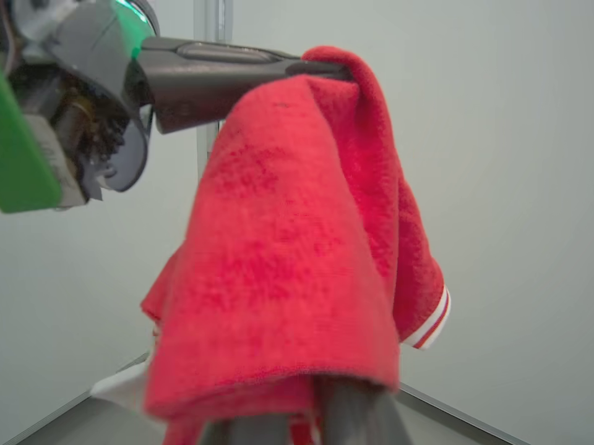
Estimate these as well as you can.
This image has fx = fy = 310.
Between point (492, 59) and point (516, 291), the nearer to the camera turns out to be point (492, 59).
The distance from the camera to point (471, 405) exceeds that to point (486, 259) by 8.0 centimeters.
Point (542, 379) is at a depth of 52.4 centimeters.
Point (471, 405) and point (486, 259) are 31.8 centimeters apart.
The depth of point (55, 345) is 50.6 centimeters.
